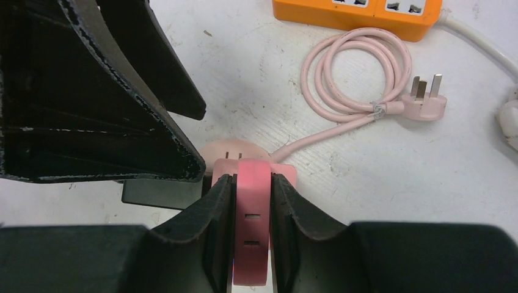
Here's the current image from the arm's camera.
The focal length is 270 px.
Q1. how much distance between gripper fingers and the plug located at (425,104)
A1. 180mm

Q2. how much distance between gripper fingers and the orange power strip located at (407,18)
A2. 218mm

